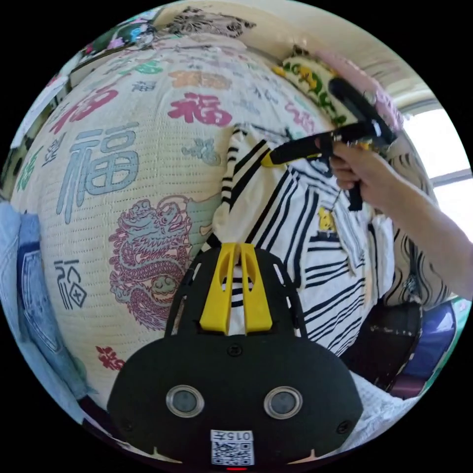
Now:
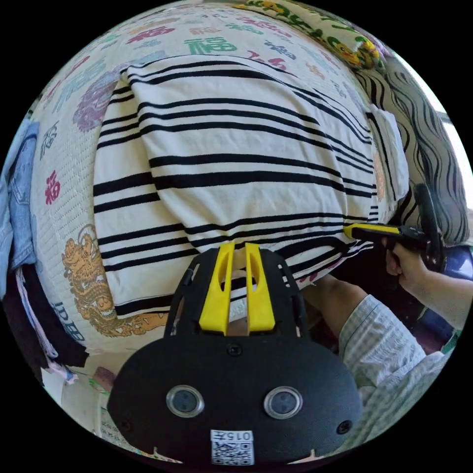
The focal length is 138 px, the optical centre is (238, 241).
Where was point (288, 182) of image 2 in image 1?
hidden
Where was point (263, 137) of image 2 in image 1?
hidden
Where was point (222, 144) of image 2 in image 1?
hidden
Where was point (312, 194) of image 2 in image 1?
hidden
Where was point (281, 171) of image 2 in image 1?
hidden
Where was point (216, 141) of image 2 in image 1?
hidden
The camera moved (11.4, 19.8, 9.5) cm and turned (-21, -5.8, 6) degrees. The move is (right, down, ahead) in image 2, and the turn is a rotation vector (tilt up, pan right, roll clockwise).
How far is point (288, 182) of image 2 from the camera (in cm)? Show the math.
Match in image 1: hidden, so can't triangulate
Estimated depth ≈ 15.4 cm
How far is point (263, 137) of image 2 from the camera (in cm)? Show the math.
Match in image 1: hidden, so can't triangulate
Estimated depth ≈ 12.4 cm
